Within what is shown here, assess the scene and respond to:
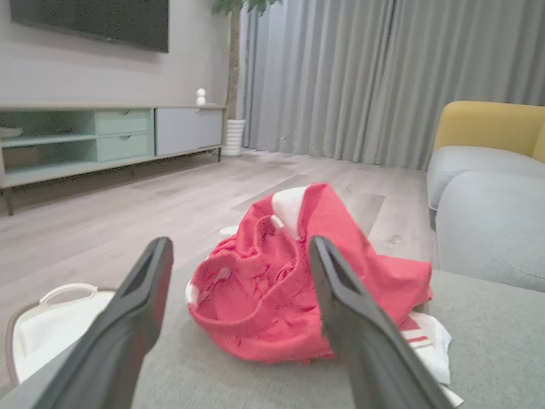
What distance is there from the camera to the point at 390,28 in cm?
343.4

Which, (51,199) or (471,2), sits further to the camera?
(471,2)

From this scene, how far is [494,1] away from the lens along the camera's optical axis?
312.7cm

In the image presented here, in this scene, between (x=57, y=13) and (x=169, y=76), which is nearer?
(x=57, y=13)

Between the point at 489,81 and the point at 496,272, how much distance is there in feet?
10.502

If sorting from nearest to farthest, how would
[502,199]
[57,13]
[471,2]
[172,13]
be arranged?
[502,199]
[57,13]
[172,13]
[471,2]

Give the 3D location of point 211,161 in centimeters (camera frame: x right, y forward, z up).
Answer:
(-55.7, 313.6, 38.9)

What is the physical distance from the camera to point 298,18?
3.686 m

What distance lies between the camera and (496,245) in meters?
0.750

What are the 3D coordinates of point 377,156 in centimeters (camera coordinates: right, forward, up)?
(106.1, 370.6, 48.1)

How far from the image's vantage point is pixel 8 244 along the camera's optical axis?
122.8 centimetres

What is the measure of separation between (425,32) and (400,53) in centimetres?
26.0

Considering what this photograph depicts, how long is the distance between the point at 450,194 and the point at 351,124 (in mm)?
2441

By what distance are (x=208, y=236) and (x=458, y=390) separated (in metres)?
1.305

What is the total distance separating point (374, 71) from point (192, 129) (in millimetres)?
1968

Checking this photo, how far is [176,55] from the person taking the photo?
2859 millimetres

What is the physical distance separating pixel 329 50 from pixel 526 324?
3.700m

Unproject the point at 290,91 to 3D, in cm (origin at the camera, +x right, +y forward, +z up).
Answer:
(18.4, 387.3, 122.3)

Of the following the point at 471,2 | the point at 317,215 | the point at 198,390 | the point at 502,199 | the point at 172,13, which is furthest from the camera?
the point at 471,2

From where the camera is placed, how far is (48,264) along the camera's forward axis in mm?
1129

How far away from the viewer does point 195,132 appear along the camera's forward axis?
2707 millimetres

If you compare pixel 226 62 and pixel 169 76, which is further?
pixel 226 62

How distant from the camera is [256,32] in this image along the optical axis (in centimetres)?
386.2
